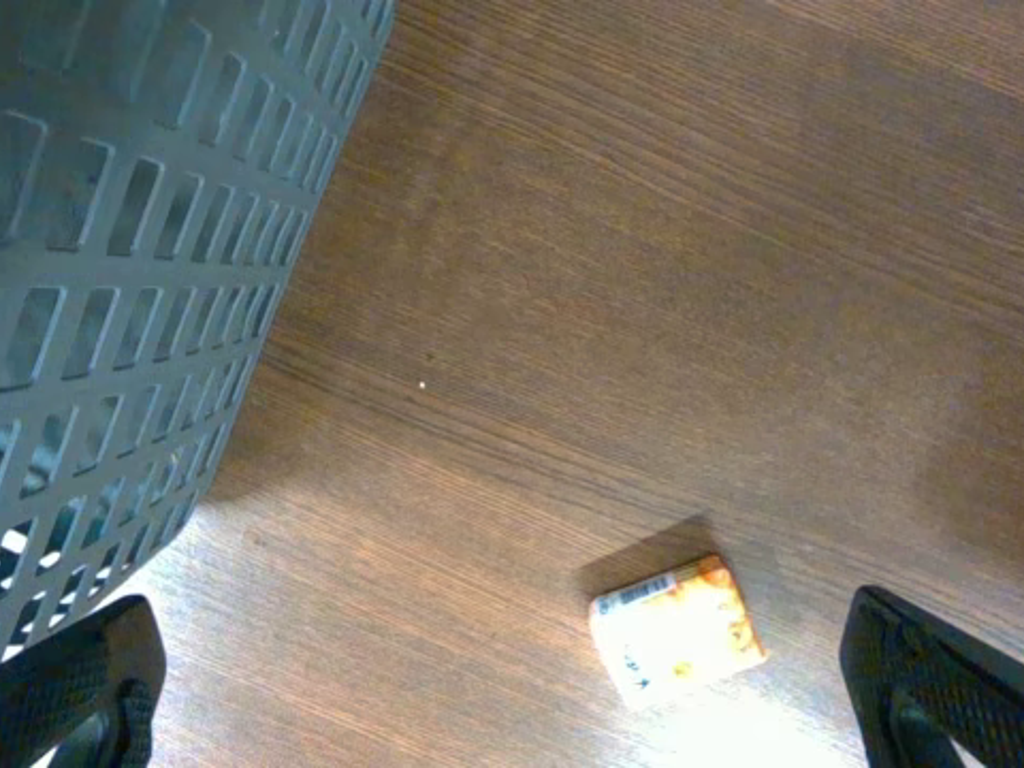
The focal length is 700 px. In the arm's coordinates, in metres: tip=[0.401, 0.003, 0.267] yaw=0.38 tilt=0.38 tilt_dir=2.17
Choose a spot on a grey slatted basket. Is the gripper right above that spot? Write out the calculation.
Grey slatted basket: at (82, 148)
Going straight down, the gripper lands at: (550, 408)
Error right in the picture ≈ -0.098 m
Error up in the picture ≈ 0.080 m
Picture right, in the arm's axes = (cos(yaw), sin(yaw)) = (cos(0.38), sin(0.38)) = (0.929, 0.371)
Picture up, in the arm's axes = (-sin(yaw), cos(yaw)) = (-0.371, 0.929)
Move = error right · picture right + error up · picture up = -0.098 · (0.929, 0.371) + 0.080 · (-0.371, 0.929) = (-0.121, 0.038) m
Target = tip + move = (0.401, 0.003) + (-0.121, 0.038) = (0.280, 0.041) m
Length of the move = √((-0.121)² + 0.038²) = 0.127 m
Lined up (within 0.02 m)? 0.127 ≥ 0.02, so no
